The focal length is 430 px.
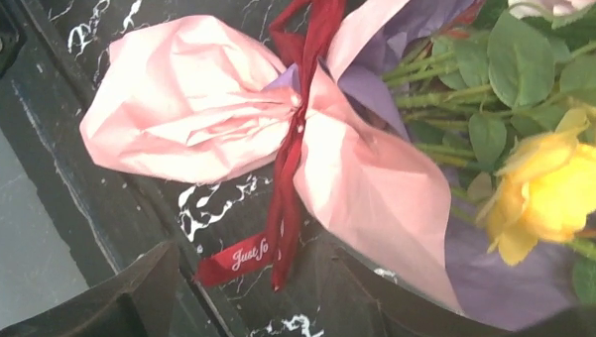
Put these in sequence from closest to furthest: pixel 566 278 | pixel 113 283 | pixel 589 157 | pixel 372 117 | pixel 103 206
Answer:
pixel 113 283, pixel 589 157, pixel 372 117, pixel 566 278, pixel 103 206

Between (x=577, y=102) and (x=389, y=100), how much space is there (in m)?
0.08

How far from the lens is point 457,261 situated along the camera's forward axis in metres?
0.28

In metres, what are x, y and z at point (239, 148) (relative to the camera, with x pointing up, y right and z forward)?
(0.013, -0.038, 0.277)

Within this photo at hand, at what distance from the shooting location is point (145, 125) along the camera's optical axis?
307 mm

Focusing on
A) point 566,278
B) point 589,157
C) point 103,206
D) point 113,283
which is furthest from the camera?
point 103,206

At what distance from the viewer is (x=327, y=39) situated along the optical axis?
10.07 inches

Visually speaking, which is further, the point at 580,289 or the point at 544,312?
the point at 544,312

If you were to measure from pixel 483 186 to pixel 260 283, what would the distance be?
185mm

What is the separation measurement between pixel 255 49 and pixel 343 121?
85 mm

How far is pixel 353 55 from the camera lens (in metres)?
0.20

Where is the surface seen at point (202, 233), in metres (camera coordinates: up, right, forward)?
(-0.056, -0.083, 0.365)

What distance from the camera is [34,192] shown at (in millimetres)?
457

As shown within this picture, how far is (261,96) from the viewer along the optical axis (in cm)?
27.1

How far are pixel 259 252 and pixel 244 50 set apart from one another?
155 millimetres

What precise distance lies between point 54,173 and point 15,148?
0.245 feet

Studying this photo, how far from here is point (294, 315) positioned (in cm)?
33.4

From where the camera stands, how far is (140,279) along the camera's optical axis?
0.325ft

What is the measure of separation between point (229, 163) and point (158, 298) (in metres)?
0.18

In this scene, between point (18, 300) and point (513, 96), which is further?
point (18, 300)

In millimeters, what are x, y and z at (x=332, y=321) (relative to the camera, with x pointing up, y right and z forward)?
(-43, 9, 120)

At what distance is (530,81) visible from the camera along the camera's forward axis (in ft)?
0.65

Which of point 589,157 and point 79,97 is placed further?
point 79,97
